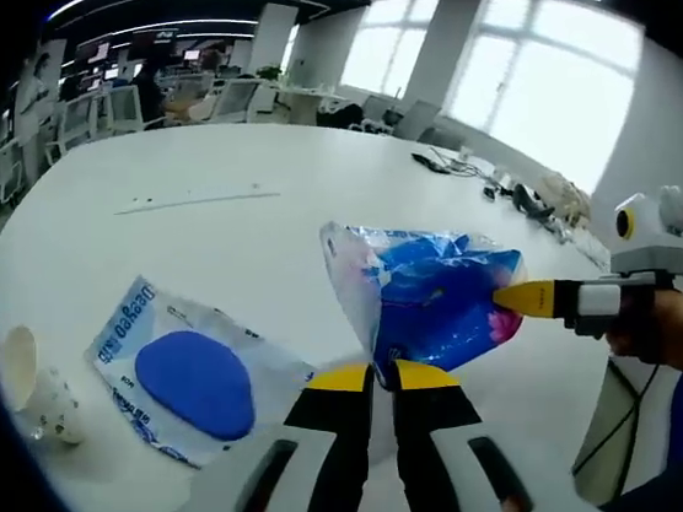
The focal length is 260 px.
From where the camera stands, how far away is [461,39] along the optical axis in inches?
70.09

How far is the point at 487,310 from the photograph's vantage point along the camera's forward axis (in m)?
0.155

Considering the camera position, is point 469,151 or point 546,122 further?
point 546,122

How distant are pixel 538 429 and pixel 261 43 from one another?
239.29 inches

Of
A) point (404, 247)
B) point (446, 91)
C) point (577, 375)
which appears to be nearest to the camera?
point (404, 247)

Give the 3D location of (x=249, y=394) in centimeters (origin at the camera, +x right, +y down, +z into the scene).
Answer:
(-7.1, 10.2, 16.5)

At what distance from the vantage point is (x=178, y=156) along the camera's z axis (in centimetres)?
50.3

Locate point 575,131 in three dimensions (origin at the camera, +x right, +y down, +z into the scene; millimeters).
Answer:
(1772, -982, 1216)

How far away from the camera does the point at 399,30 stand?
2.477m

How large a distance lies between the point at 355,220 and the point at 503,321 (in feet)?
0.987

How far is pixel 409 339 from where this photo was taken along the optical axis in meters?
0.134

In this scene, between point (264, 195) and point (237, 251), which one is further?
point (264, 195)

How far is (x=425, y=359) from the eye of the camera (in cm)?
13.4

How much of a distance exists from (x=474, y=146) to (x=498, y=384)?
93.77 inches

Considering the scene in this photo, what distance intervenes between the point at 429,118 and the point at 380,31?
2.576m

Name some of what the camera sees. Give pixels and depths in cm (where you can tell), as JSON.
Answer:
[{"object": "white paper cup", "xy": [32, 387]}, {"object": "long thin clear strip", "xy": [195, 201]}, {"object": "white table", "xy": [238, 244], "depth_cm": 31.5}]

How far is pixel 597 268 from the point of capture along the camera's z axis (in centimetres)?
57.3

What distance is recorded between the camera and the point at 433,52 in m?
2.108
